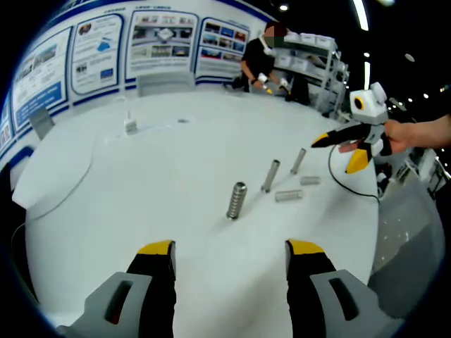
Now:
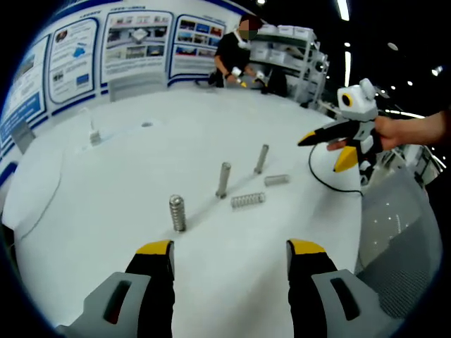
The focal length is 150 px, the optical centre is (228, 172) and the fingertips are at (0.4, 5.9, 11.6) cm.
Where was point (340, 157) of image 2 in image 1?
[351, 159]
